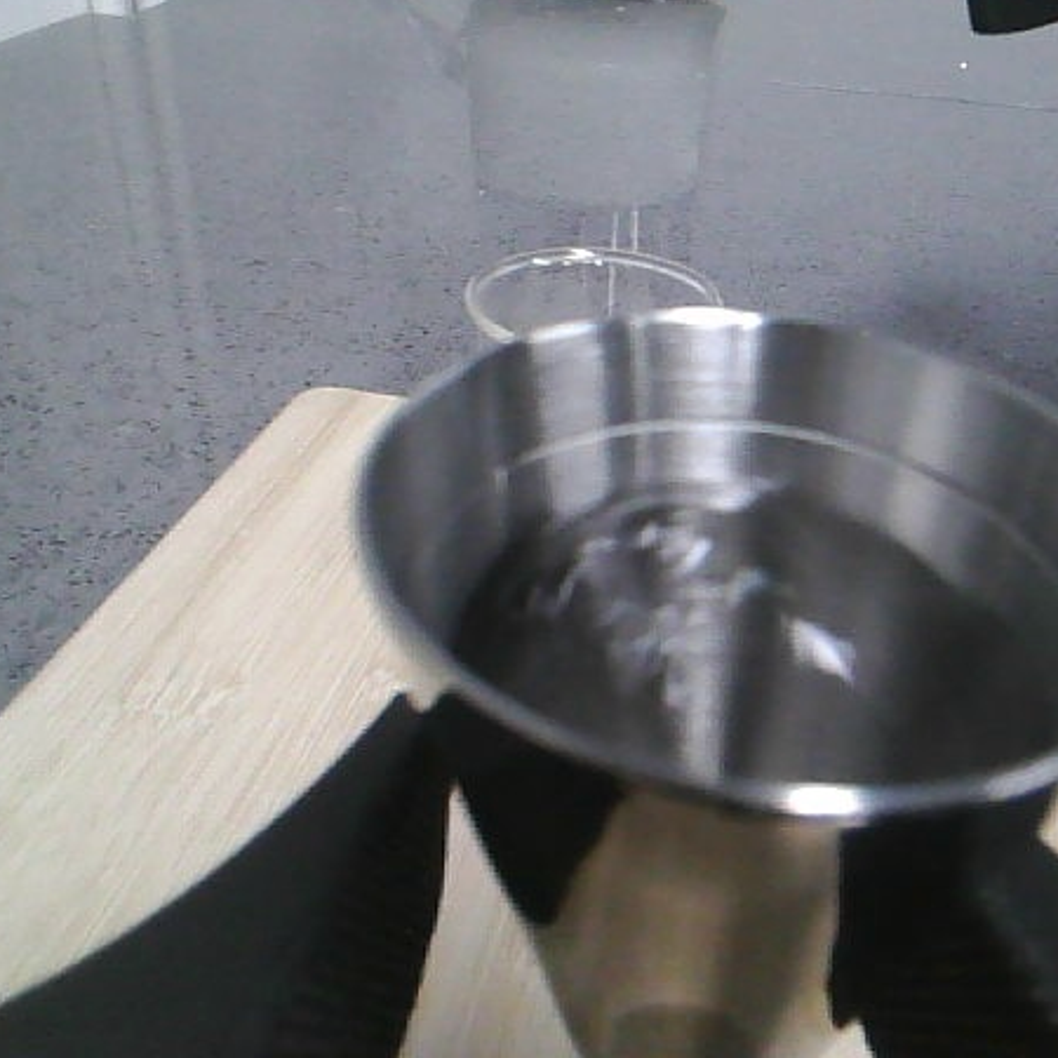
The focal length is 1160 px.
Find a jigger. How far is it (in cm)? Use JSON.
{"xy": [772, 610], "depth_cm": 12.0}
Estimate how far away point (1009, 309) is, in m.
0.430
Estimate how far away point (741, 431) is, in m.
0.119
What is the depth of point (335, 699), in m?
0.211
